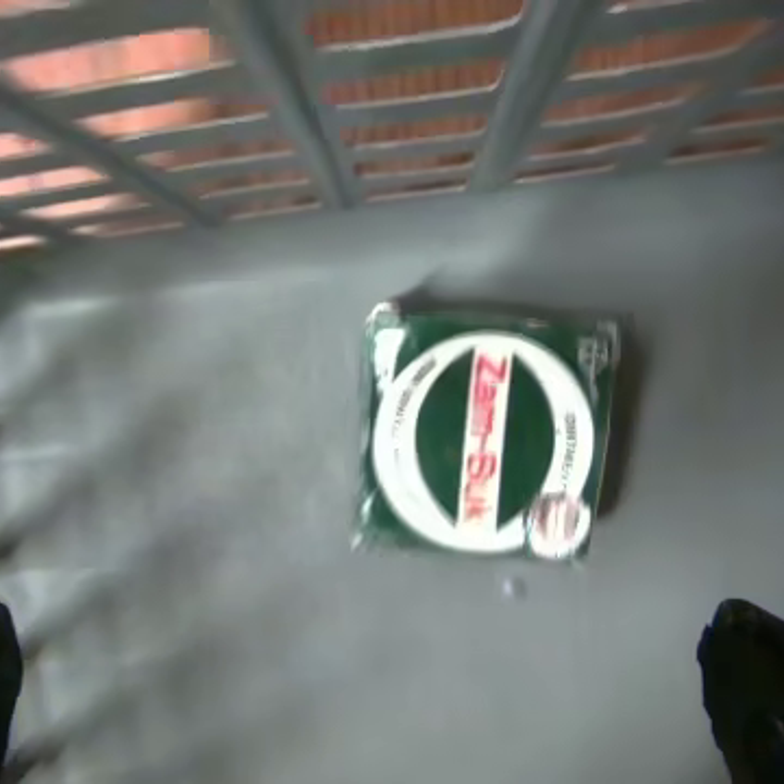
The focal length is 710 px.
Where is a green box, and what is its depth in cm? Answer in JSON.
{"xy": [486, 384], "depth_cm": 17.6}
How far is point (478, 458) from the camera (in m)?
0.178
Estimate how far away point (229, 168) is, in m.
0.139
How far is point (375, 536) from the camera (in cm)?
18.6
